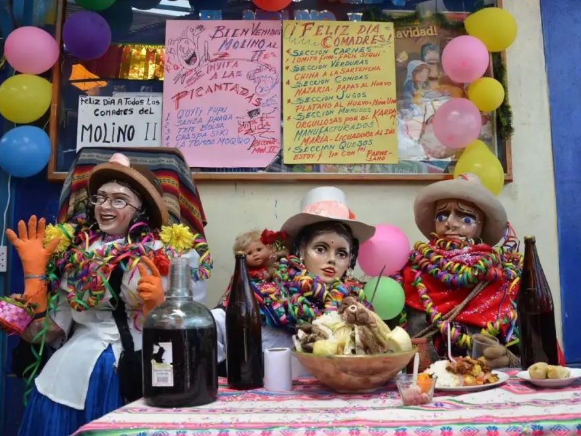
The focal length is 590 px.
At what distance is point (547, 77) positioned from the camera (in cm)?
288

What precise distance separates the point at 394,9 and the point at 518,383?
2.06 m

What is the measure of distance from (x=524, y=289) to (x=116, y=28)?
2.19m

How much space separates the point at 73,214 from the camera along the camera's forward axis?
7.71 ft

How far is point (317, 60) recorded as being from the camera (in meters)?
2.82

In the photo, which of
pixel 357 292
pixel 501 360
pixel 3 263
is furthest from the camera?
pixel 3 263

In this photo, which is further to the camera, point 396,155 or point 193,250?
point 396,155

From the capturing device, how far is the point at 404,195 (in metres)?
2.79

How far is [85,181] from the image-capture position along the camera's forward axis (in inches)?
94.9

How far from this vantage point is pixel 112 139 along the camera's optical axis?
2.74m

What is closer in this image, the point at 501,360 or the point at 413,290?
the point at 501,360

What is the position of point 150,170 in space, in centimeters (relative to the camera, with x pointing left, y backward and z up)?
(56, -234, 19)

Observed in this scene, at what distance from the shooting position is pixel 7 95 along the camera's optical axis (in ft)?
8.27

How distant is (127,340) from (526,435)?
137 cm

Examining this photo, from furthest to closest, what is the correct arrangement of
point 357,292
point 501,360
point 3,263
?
point 3,263 > point 357,292 > point 501,360

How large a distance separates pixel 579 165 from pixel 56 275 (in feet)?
7.85

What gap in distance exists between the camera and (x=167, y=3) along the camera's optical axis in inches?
112

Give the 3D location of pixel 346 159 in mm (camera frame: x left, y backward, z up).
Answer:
(-263, -2767, 274)

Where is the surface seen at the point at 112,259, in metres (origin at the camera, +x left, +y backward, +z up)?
(0.61, -2.02, -0.14)

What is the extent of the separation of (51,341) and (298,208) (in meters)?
1.20

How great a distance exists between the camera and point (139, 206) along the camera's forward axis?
2.18 m

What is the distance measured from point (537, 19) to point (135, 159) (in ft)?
6.80

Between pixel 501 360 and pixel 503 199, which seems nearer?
pixel 501 360
